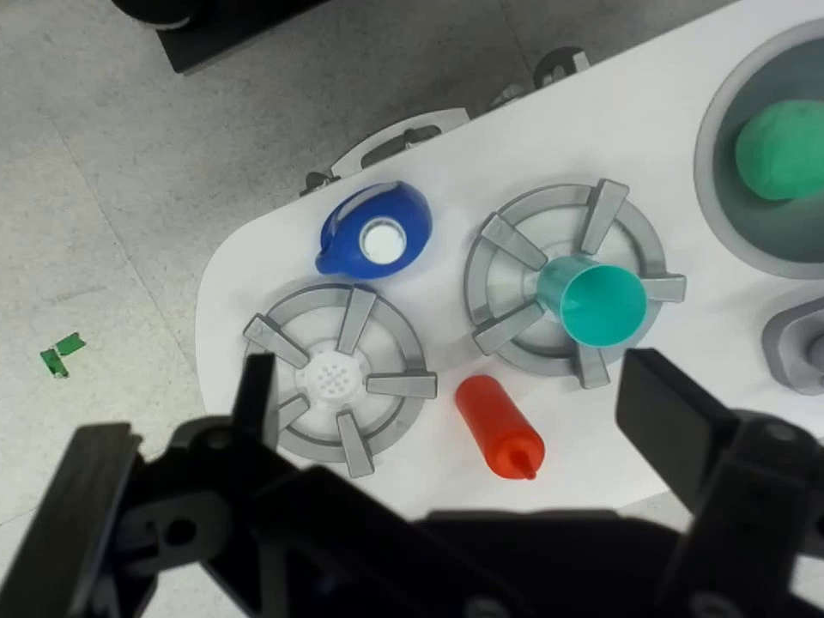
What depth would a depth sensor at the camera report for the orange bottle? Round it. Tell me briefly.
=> In this image, the depth of the orange bottle is roughly 0.37 meters.
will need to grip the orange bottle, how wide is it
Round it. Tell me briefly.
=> The physical width of the orange bottle comes out to 0.03 meters.
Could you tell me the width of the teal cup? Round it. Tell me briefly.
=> The breadth of the teal cup is about 0.07 meters.
